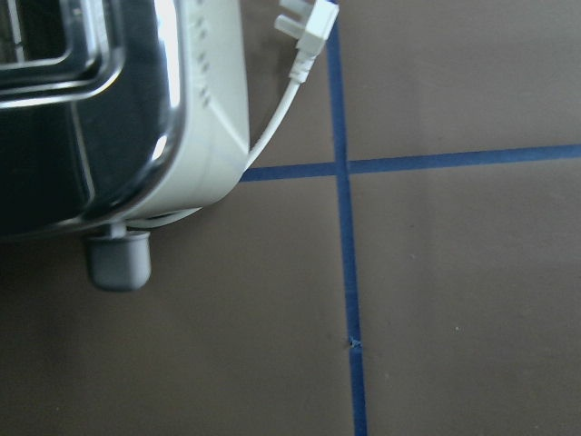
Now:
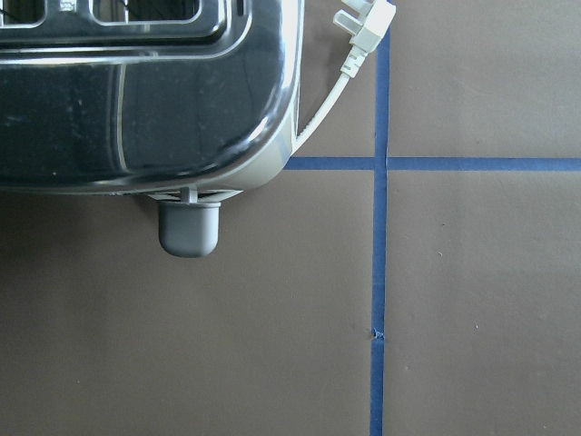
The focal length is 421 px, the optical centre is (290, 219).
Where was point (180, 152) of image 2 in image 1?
[66, 196]
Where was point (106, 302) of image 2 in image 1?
[77, 331]
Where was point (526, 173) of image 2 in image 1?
[495, 165]
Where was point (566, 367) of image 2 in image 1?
[555, 364]
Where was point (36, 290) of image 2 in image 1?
[8, 324]
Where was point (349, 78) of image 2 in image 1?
[300, 83]
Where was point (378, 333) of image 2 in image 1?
[354, 342]
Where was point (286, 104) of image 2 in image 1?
[175, 135]
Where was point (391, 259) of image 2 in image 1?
[361, 265]
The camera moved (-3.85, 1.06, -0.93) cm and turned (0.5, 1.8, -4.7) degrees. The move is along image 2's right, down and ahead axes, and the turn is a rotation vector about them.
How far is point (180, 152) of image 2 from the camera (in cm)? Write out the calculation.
Same point in image 1: (66, 196)
Lens distortion: small
With the camera's turn undone = (66, 196) rotated by (-0.5, -1.8, 4.7) degrees = (51, 180)
Shift in x = 51 - 180 = -129 px
Pixels from centre = 51 - 290 = -239 px
Depth = (focal length * move right - pixels from centre * move ahead) / shift = (421 * (-3.85) - (-239) * (-0.93)) / (-129) = (-1620.85 - 222.27) / (-129) = -1843.12 / (-129) = 14.3 cm
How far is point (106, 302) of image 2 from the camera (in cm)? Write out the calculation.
Same point in image 1: (77, 331)
Lens distortion: small
With the camera's turn undone = (77, 331) rotated by (-0.5, -1.8, 4.7) degrees = (51, 318)
Shift in x = 51 - 106 = -55 px
Pixels from centre = 51 - 290 = -239 px
Depth = (focal length * move right - pixels from centre * move ahead) / shift = (421 * (-3.85) - (-239) * (-0.93)) / (-55) = (-1620.85 - 222.27) / (-55) = -1843.12 / (-55) = 33.5 cm
